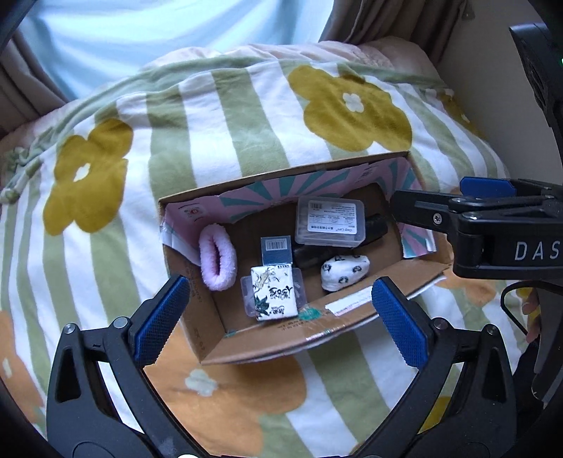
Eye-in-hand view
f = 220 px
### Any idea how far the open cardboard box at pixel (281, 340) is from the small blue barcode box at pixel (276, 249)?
Approximately 112 millimetres

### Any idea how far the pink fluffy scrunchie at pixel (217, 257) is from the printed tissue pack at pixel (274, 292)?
Approximately 80 millimetres

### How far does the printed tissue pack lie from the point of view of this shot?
Approximately 237 millimetres

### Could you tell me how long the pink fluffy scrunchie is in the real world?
Approximately 80 millimetres

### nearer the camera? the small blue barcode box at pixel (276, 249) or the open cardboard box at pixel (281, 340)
The open cardboard box

